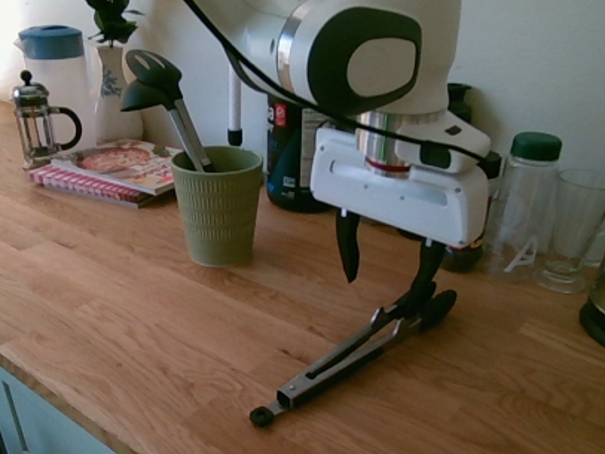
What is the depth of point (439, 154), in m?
0.53
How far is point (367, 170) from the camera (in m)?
0.62
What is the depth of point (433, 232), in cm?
58.9
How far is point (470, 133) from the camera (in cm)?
55.2
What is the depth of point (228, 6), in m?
0.52
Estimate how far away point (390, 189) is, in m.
0.60
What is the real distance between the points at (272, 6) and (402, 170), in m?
0.19
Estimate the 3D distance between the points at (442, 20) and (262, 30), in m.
0.15
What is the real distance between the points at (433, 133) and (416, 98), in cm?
3.4
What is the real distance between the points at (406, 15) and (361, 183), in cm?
18.4
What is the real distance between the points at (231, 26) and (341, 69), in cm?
13.3
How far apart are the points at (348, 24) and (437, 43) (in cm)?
10.4
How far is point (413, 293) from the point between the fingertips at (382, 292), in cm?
5.2
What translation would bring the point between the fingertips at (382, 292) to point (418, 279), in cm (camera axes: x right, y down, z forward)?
2.7, -1.4, -5.7
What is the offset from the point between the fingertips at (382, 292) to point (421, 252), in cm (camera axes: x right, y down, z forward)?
2.6, -4.1, -7.4
